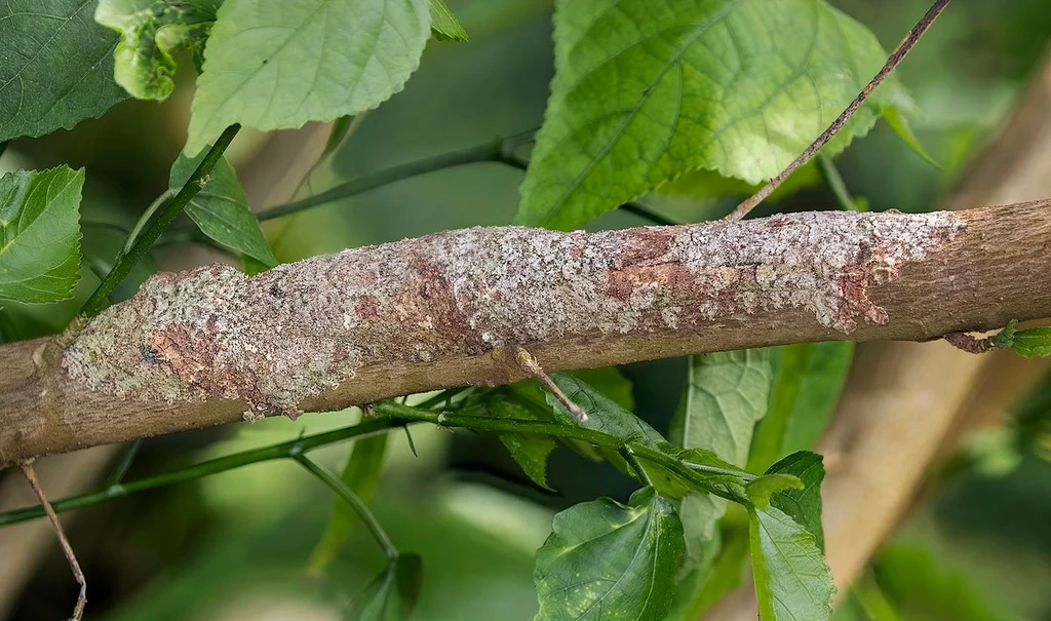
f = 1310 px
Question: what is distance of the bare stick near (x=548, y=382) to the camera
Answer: ~217 mm

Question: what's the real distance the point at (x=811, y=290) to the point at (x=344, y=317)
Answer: ~78 mm

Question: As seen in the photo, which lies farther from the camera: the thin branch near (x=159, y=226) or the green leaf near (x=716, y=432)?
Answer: the green leaf

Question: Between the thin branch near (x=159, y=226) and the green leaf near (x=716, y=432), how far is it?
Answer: ~138 mm

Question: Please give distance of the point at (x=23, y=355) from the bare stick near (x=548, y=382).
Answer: ~100 mm

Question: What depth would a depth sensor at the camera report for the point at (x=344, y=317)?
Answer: ~223 mm

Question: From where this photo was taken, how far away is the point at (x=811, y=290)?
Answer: ~210 mm

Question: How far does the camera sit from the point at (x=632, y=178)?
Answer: ~268 mm

